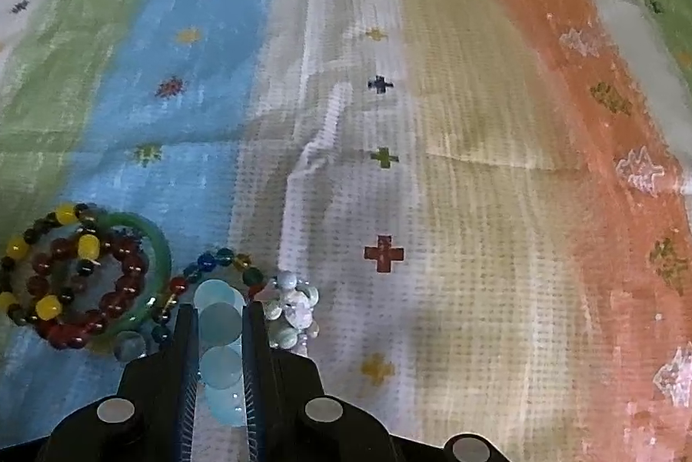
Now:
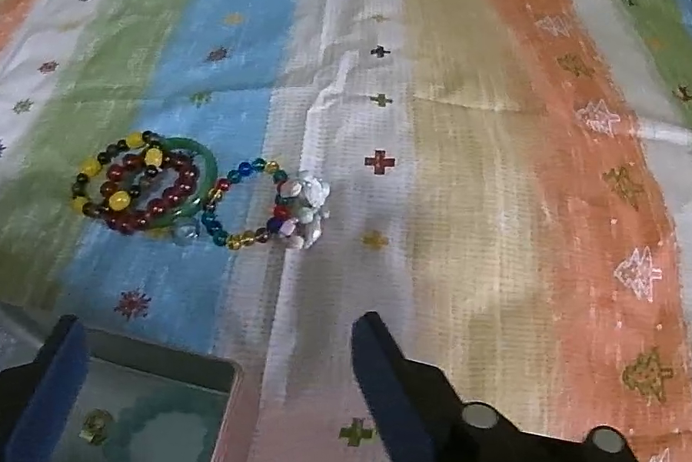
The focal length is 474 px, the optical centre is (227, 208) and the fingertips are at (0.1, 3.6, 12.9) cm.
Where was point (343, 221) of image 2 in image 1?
[336, 342]
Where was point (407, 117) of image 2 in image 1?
[418, 184]
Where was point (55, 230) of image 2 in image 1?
out of view
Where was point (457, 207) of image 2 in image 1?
[481, 319]
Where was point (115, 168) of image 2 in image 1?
[43, 258]
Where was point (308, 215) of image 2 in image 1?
[291, 338]
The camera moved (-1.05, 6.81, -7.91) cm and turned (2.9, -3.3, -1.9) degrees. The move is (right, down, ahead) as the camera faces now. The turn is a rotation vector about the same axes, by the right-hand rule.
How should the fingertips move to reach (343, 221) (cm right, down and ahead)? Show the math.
Same point in image 1: (336, 342)
Lens distortion: small
Without the rotation = (336, 342) rotated by (-2.9, 3.3, 1.9) degrees = (362, 375)
Shift in y = 375 - 221 = 154 px
Pixels from centre = 375 - 208 = 167 px
Depth = (focal length * move down - pixels from centre * move ahead) / shift = (474 * 6.81 - 167 * (-7.91)) / 154 = (3227.94 - (-1320.97)) / 154 = 4548.91 / 154 = 29.5 cm
Right of the camera: about 7.4 cm
Down from the camera: about 0.8 cm
From the fingertips = (right, down, depth) - fingertips = (7.4, 0.8, 29.5) - (0.1, 3.6, 12.9) = (7.3, -2.8, 16.6) cm
Between the fingers? no
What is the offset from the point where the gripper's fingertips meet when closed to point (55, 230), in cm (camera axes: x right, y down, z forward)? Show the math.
Same point in image 1: out of view, so can't triangulate
Estimated depth: about 33.1 cm
Right of the camera: about -12.5 cm
Down from the camera: about 1.6 cm
From the fingertips = (right, down, depth) - fingertips = (-12.5, 1.6, 33.1) - (0.1, 3.6, 12.9) = (-12.6, -2.0, 20.2) cm
Between the fingers? no
